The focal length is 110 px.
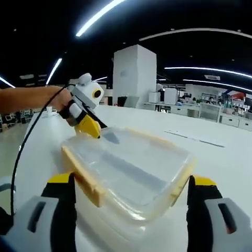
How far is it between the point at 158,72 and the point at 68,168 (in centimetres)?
596.1

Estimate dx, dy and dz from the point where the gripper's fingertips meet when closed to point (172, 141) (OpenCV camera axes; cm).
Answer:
(16.0, 0.1, 26.3)

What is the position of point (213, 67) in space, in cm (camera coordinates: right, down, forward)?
(356.4, -247.0, 300.8)

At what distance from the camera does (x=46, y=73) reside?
4474 mm

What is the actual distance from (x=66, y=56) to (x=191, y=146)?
194.99 inches

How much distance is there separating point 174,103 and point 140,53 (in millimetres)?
1891

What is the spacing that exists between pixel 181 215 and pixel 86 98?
31.2 cm

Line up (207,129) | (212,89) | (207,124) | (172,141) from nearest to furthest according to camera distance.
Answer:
(172,141)
(207,129)
(207,124)
(212,89)

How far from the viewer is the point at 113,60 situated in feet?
11.458

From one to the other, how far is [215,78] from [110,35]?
18.283 feet

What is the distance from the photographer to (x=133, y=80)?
3.056m

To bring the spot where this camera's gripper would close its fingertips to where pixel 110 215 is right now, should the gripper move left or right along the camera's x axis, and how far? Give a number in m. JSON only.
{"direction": "left", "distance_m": 0.041}

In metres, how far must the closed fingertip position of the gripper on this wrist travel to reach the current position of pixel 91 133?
0.112

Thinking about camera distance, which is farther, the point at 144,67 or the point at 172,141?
the point at 144,67

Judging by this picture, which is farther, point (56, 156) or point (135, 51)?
point (135, 51)

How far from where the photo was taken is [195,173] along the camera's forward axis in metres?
0.200

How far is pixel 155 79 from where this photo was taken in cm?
352.4

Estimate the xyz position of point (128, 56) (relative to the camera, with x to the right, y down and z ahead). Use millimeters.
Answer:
(50, -2203, 3007)

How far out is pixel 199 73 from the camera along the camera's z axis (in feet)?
14.684

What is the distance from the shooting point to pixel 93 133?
19.0cm

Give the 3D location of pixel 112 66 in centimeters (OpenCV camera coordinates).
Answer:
(-55.1, -236.1, 391.7)

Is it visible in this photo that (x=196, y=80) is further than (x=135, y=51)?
Yes

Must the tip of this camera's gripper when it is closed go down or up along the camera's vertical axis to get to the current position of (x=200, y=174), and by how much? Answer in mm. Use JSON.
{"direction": "down", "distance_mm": 53}

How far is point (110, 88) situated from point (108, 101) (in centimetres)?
54.2

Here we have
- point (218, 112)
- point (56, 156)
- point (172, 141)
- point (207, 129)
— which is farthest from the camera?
point (218, 112)

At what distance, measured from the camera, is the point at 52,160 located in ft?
0.796

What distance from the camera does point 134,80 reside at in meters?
3.026
